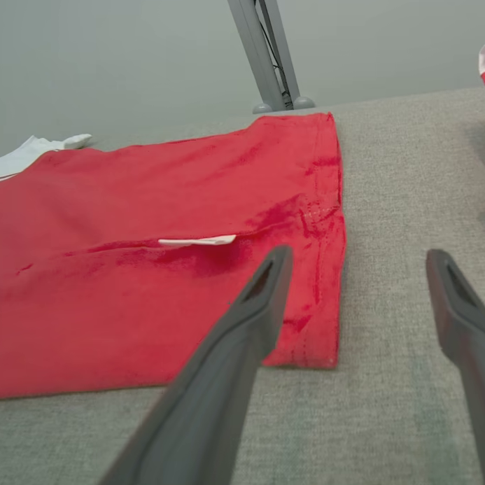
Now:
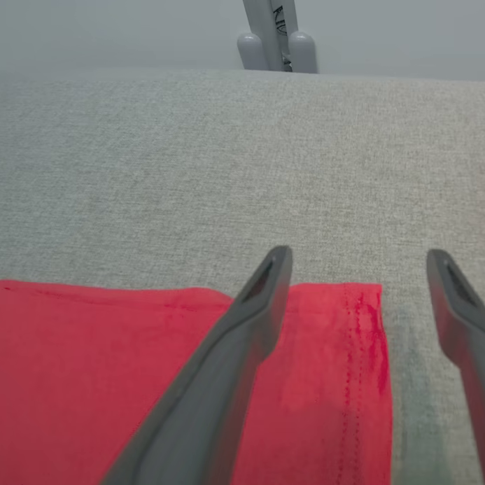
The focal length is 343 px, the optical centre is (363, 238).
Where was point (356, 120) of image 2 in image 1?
[351, 120]
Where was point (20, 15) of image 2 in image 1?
[79, 116]
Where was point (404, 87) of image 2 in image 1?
[383, 99]
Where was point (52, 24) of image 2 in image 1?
[105, 120]
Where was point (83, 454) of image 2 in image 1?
[186, 308]
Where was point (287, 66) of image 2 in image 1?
hidden
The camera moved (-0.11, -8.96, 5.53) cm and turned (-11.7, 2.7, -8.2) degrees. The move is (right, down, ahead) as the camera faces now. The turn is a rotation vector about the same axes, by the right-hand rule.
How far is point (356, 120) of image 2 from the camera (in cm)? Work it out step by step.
Match in image 1: (351, 120)
Lens distortion: small
Corrected for the turn = (351, 120) rotated by (11.7, -2.7, 8.2) degrees = (357, 33)
Parallax in y = 33 - 120 = -87 px
Pixels from centre = 33 - 238 = -205 px
Depth = (focal length × move down - pixels from centre × move ahead) / parallax = (343 × (-8.96) - (-205) × 5.53) / (-87) = (-3073.28 - (-1133.65)) / (-87) = -1939.63 / (-87) = 22.3 cm
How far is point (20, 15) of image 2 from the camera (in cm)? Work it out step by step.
Match in image 1: (79, 116)
Lens distortion: too large to triangulate
Estimated depth ≈ 47.6 cm
